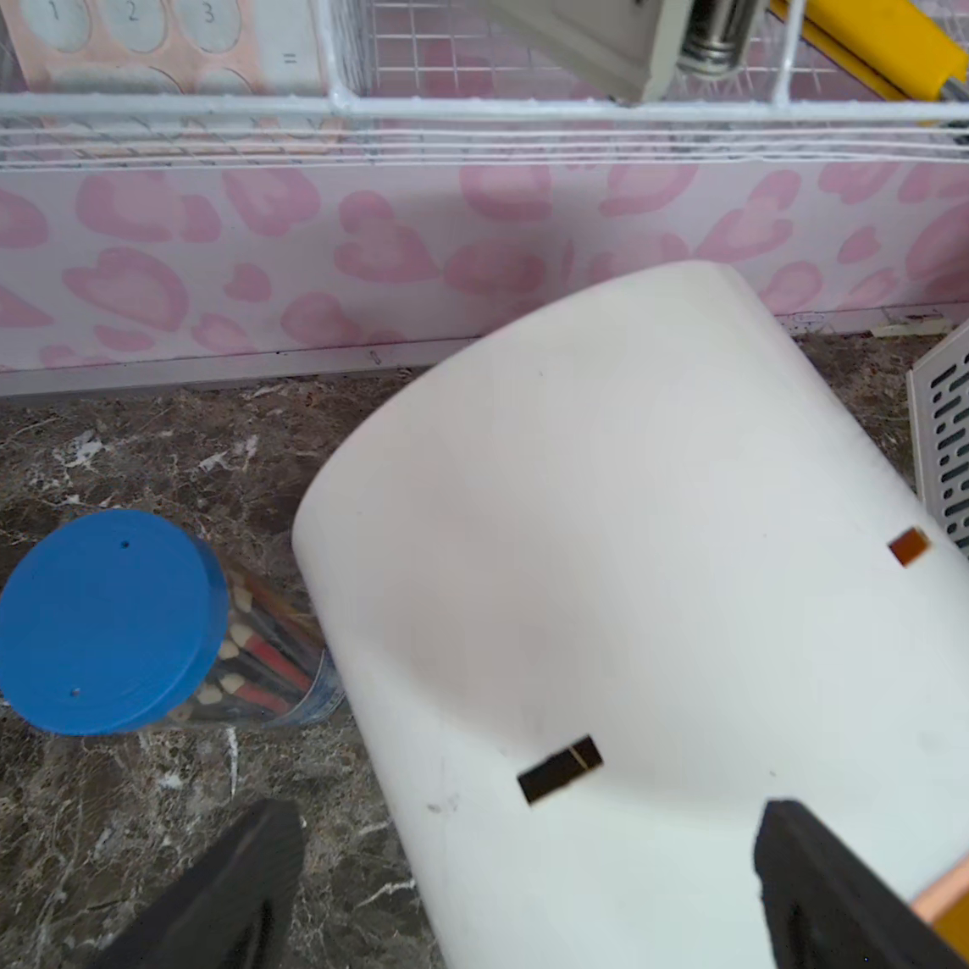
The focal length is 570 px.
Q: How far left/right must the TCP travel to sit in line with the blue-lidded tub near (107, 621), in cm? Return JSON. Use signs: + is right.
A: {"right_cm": -13.5}
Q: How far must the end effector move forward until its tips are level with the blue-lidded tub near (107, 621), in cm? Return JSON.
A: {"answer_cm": 8.6}
